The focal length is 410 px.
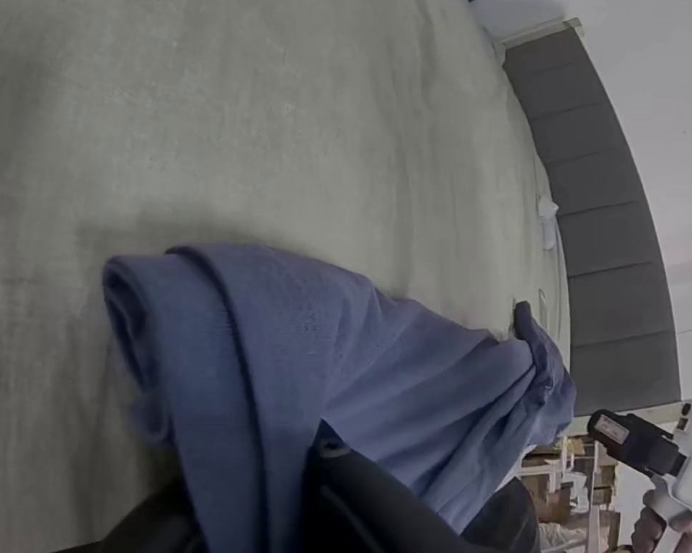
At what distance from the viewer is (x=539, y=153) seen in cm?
103.7

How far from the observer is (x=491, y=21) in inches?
45.59

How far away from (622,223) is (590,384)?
0.390m

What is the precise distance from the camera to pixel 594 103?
38.65 inches

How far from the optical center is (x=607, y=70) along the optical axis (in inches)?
52.31

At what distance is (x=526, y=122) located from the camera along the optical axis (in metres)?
1.036

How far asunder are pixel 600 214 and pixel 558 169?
0.171 m

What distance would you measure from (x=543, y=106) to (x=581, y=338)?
0.656 metres

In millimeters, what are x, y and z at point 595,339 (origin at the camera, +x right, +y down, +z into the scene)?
(586, 154, 855)

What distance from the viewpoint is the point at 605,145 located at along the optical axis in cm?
94.4

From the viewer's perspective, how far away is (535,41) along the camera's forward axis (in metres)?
1.117

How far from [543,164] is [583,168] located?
0.114 meters

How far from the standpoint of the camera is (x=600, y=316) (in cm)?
86.2

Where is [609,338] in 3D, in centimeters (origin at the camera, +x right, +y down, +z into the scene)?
(61.6, 15.1, 83.8)

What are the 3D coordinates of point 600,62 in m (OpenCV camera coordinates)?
(1.040, -0.796, 1.291)

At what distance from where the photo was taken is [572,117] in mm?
1006
